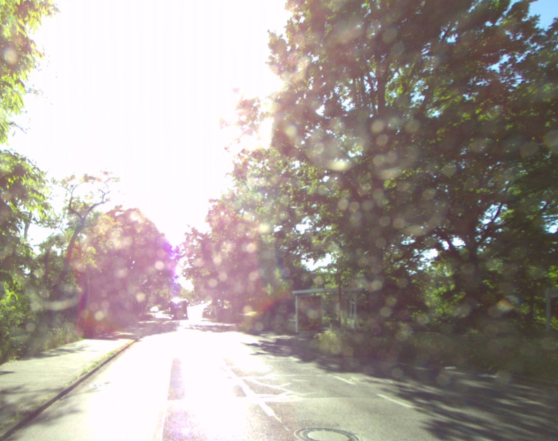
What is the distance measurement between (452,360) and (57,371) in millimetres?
10482

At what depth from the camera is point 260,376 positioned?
940 centimetres

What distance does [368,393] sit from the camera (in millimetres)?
8007

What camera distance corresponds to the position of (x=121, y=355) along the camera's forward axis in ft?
42.6

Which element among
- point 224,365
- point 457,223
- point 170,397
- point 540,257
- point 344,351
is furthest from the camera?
point 457,223

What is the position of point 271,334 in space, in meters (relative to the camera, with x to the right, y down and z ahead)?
(-0.49, 6.79, 23.90)

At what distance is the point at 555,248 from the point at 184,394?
14.4 metres

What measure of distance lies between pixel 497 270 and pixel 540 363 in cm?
1617

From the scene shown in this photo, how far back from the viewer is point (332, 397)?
7.39m

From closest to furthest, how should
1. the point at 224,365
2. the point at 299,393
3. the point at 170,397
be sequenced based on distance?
the point at 170,397
the point at 299,393
the point at 224,365

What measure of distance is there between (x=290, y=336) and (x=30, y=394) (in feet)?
55.0

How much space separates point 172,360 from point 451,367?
766cm

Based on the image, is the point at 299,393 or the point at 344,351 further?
the point at 344,351

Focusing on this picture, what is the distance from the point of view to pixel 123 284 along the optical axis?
126 feet

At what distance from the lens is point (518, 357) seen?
1055 cm

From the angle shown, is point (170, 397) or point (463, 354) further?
point (463, 354)

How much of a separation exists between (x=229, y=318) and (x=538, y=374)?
132 feet

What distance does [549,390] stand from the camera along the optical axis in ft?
27.1

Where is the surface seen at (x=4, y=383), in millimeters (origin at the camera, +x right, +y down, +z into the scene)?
(-5970, 3403, 7051)

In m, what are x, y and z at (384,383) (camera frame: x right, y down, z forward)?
(2.34, 3.70, 9.34)

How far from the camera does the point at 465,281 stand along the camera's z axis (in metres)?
26.2

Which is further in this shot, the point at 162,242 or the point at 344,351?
the point at 162,242

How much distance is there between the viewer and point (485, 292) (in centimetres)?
2453
